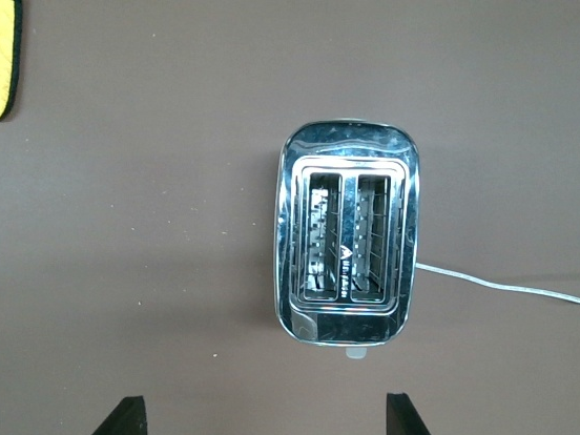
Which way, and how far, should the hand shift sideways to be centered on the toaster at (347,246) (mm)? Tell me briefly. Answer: 71mm to the right, roughly.
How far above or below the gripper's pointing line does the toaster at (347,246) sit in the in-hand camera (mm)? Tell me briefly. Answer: About 35mm up.
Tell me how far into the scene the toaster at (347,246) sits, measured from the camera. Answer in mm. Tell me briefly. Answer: 440mm or so.
